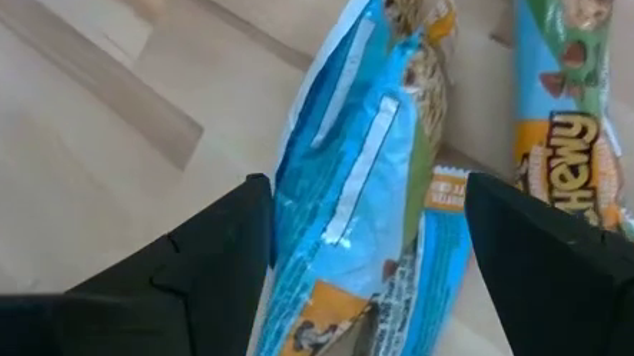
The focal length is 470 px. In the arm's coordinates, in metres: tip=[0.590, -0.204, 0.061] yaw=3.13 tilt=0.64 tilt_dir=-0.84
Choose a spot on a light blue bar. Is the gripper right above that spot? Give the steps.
Light blue bar: at (359, 228)
Spot straight below the gripper: (414, 190)
Gap right in the image ≈ -0.014 m
Gap up in the image ≈ -0.010 m
Image right, in the arm's axes = (cos(yaw), sin(yaw)) = (cos(3.13), sin(3.13)) = (-1.000, 0.012)
Image up, in the arm's axes = (-sin(yaw), cos(yaw)) = (-0.012, -1.000)
Move = gap right × image right + gap up × image up = -0.014 × (-1.000, 0.012) + (-0.010) × (-0.012, -1.000) = (0.014, 0.010) m
Target = tip + move = (0.590, -0.204) + (0.014, 0.010) = (0.604, -0.194) m
Distance to move = √(0.014² + 0.010²) = 0.017 m
Lined up (within 0.02 m)? 0.017 < 0.02, so yes
